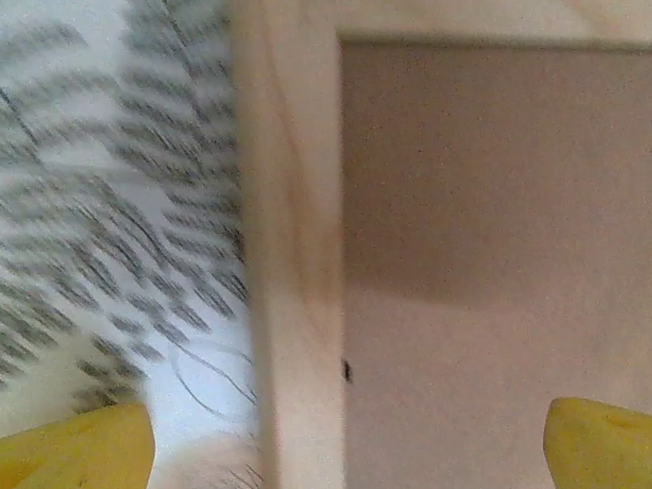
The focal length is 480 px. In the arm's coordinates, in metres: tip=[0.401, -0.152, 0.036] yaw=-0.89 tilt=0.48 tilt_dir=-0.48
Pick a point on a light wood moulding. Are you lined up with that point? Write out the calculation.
Light wood moulding: pixel (298, 3)
Where the gripper would land: (319, 388)
Error right in the picture ≈ -0.002 m
Error up in the picture ≈ 0.078 m
Picture right, in the arm's axes = (cos(yaw), sin(yaw)) = (cos(-0.89), sin(-0.89)) = (0.629, -0.777)
Picture up, in the arm's axes = (-sin(yaw), cos(yaw)) = (0.777, 0.629)
Move = error right × picture right + error up × picture up = -0.002 × (0.629, -0.777) + 0.078 × (0.777, 0.629) = (0.059, 0.051) m
Goal = tip + move = (0.401, -0.152) + (0.059, 0.051) = (0.460, -0.101) m
Distance to move = √(0.059² + 0.051²) = 0.078 m
Lined up (within 0.02 m)? 0.078 ≥ 0.02, so no
